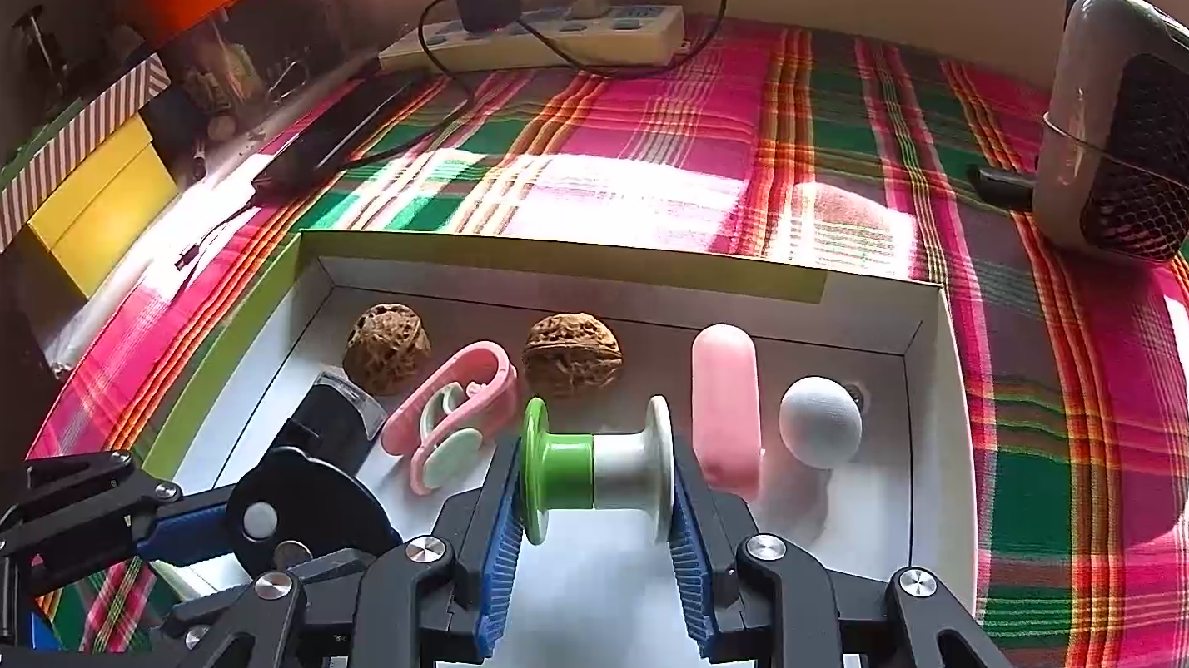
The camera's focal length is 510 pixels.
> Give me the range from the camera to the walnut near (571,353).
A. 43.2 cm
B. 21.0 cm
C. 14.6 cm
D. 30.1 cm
C.
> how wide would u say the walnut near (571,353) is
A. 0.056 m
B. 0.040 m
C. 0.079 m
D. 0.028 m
D.
